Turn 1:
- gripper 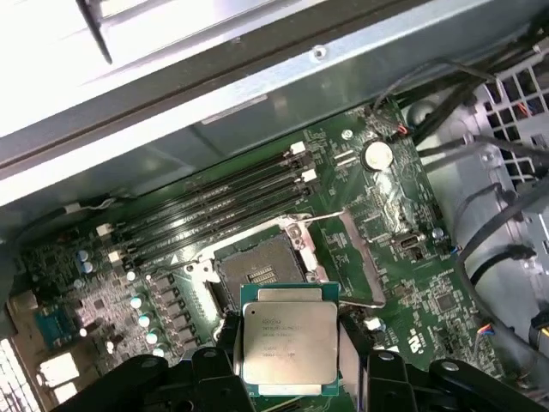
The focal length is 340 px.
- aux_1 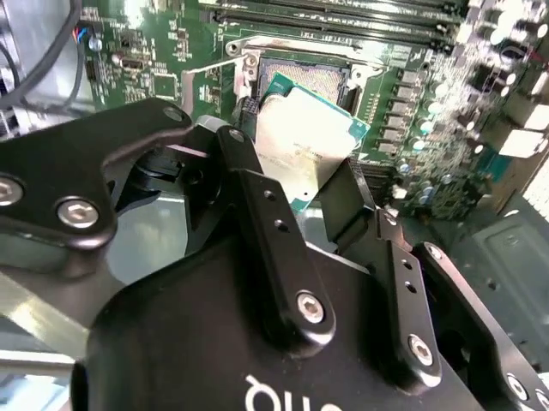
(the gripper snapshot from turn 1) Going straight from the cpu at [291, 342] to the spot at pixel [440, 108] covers 21.4 cm.
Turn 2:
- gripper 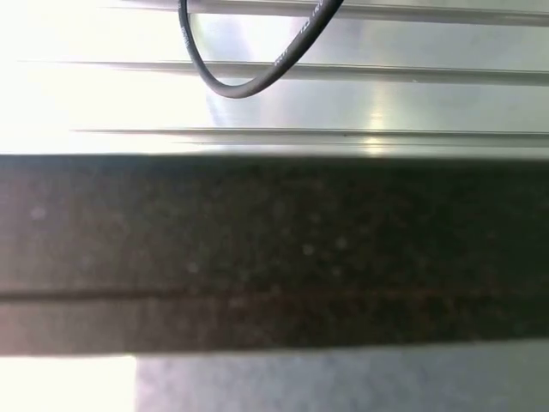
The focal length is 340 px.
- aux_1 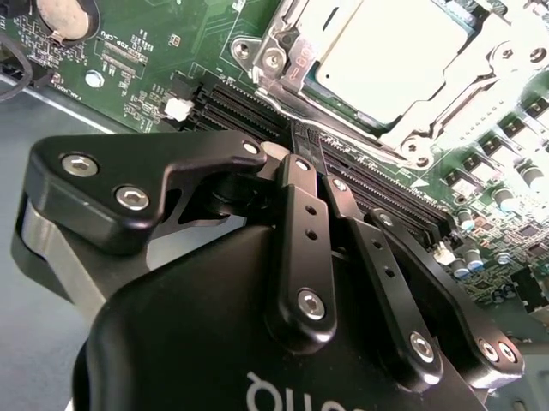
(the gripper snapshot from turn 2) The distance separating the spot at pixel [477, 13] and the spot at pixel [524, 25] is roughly 3.4 cm.
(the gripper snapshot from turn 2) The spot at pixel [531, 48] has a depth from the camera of 22.6 cm.
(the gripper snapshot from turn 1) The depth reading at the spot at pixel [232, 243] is 25.4 cm.
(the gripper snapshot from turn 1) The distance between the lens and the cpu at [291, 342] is 14.9 cm.
